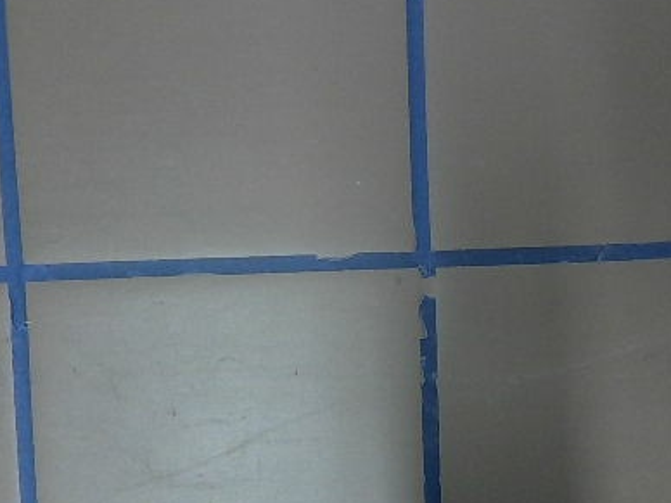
camera to the spot at pixel (531, 154) distance pls
[millimeters] -> 462 mm
Tell me the distance from the viewpoint to the spot at pixel (490, 445). [millimeters] -> 462 mm
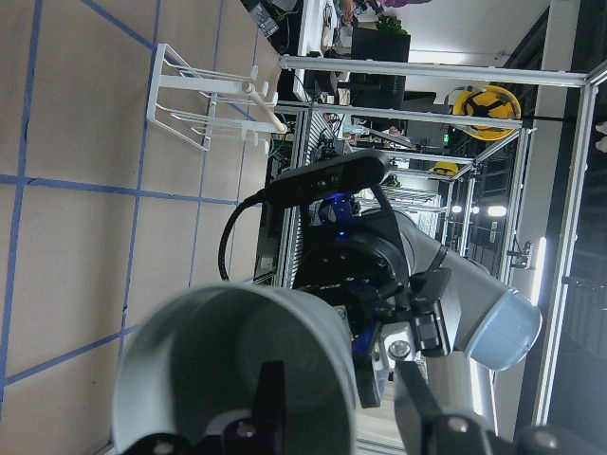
camera to the spot at pixel (85, 58) distance pls
[millimeters] -> 571 mm
Tell me the distance from the viewpoint to the spot at pixel (425, 351). [millimeters] -> 194 mm
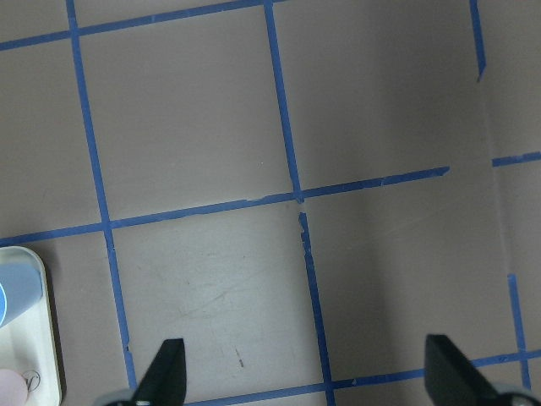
camera to the spot at pixel (130, 40) distance pls
[millimeters] -> 474 mm
Tell me the distance from the viewpoint to the spot at pixel (363, 151). [millimeters] -> 472 mm
